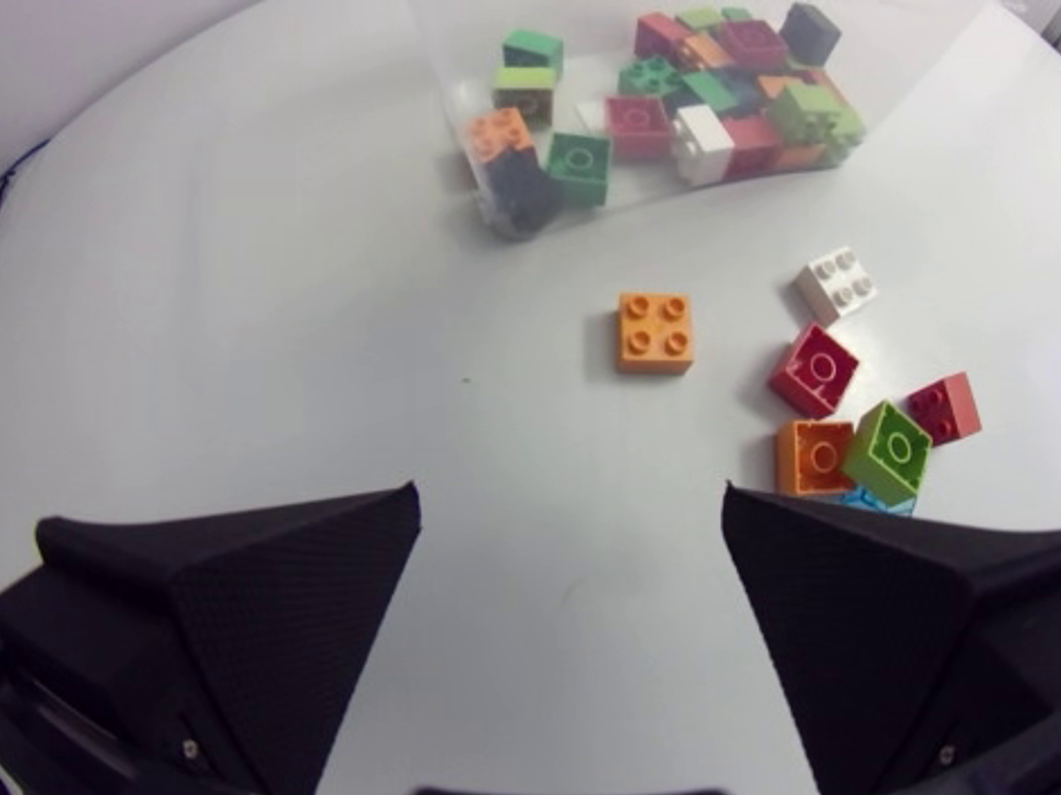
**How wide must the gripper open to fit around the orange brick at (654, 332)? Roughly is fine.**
3 centimeters

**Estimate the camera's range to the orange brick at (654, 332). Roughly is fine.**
22 centimeters

